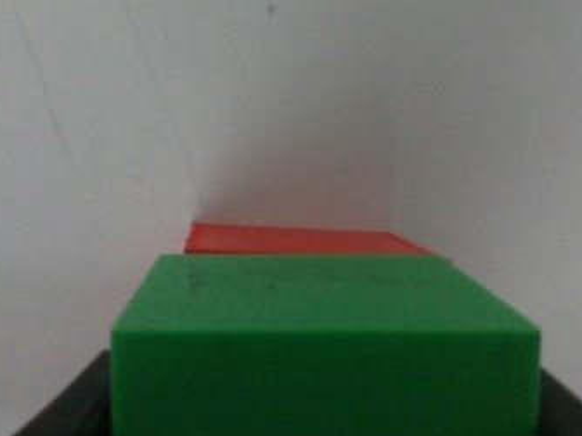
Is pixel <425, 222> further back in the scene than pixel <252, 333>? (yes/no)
Yes.
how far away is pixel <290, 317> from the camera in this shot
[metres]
Around 0.103 meters.
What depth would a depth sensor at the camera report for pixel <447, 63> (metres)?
The depth is 0.184 meters.
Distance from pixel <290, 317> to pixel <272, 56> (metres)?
Approximately 0.092 meters.
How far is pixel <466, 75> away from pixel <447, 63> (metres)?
Best guess: 0.005 meters.
